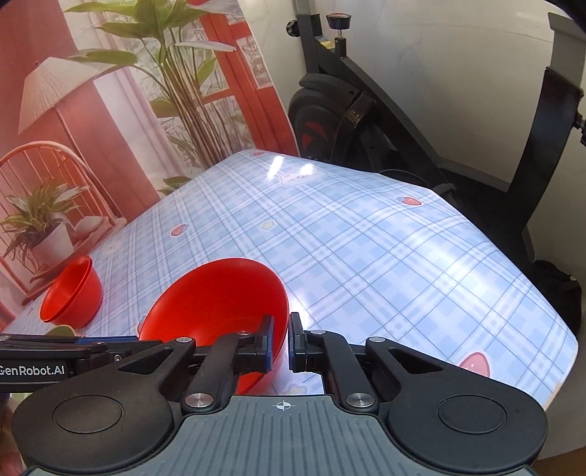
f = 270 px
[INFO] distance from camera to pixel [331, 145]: 76 cm
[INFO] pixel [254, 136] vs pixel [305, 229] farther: Pixel [254, 136]
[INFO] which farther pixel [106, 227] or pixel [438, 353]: Pixel [106, 227]
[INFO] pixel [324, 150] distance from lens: 81 cm
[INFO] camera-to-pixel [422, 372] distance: 7 cm
